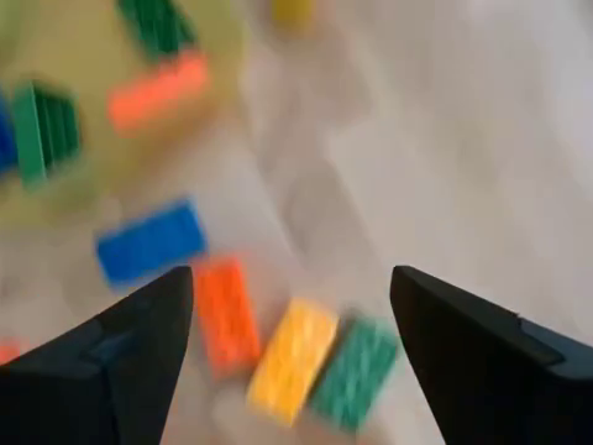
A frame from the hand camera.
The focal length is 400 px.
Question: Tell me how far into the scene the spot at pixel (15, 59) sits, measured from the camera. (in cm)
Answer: About 25.5 cm.

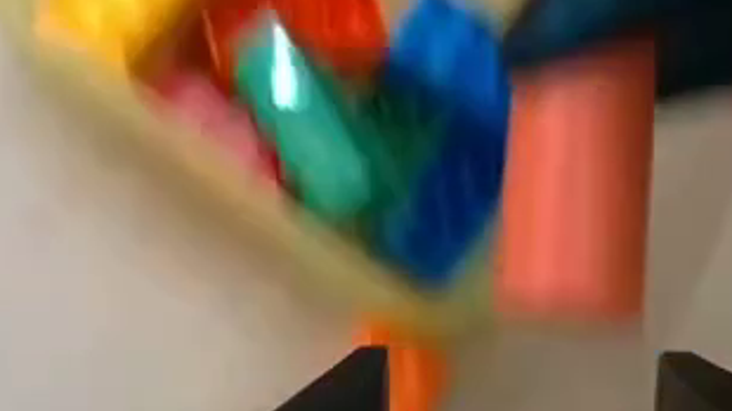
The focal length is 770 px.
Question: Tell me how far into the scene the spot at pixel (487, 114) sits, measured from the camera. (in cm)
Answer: About 26.1 cm.

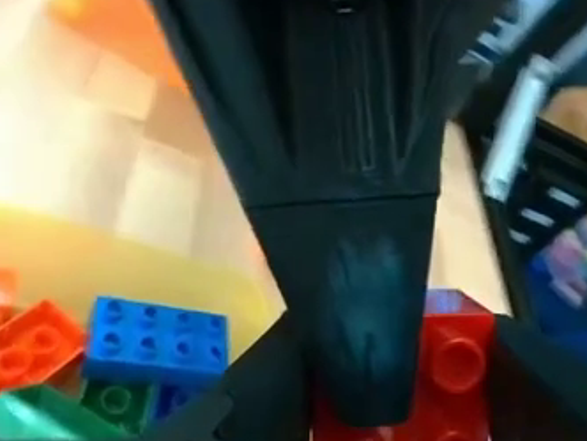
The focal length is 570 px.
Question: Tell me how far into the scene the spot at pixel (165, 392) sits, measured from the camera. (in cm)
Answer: About 27.3 cm.

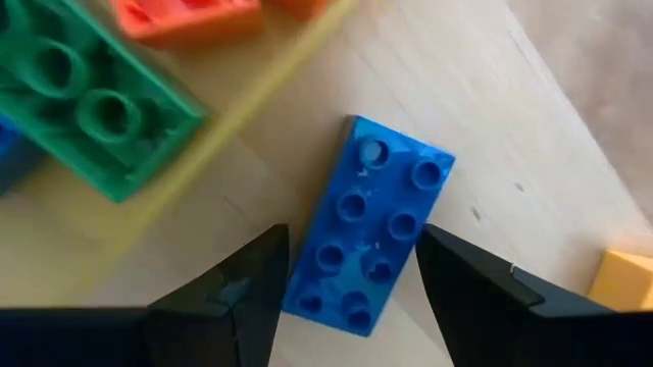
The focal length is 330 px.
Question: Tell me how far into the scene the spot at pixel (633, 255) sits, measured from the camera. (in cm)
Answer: About 12.3 cm.

